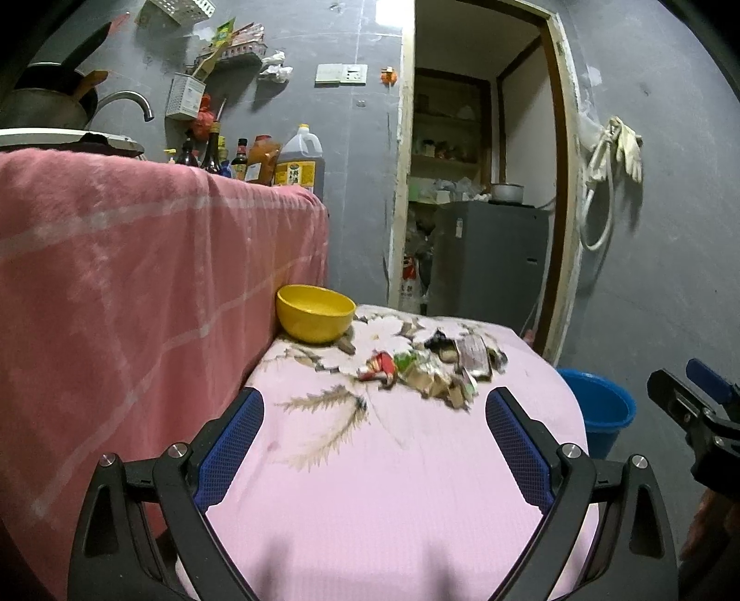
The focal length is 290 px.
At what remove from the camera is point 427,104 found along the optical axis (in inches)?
69.90

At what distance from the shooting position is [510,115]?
1.50 metres

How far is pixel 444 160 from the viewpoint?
192.6cm

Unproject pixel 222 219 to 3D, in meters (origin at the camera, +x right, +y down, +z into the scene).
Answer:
(-0.131, -0.081, 0.216)

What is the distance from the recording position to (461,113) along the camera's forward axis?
5.836 feet

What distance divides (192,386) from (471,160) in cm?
231.1

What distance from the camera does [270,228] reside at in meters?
0.35

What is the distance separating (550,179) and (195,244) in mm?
1630

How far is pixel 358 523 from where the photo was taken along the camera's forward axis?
0.17 metres

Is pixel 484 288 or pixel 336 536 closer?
pixel 336 536

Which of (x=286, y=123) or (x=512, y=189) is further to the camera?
(x=512, y=189)

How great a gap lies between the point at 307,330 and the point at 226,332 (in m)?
0.17

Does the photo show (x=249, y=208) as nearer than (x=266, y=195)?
Yes

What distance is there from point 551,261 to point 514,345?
0.80 metres

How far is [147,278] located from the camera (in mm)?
133

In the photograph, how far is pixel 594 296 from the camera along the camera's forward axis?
2.928 ft

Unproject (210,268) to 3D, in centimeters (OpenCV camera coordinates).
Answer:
(-13.8, -3.7, 21.3)

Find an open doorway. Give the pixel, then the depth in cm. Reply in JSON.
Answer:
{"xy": [477, 185], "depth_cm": 198.9}

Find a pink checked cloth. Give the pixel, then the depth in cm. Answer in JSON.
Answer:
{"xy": [139, 278], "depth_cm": 12.5}

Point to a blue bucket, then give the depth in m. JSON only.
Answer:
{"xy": [601, 412], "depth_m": 0.478}

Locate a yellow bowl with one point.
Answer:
(316, 312)
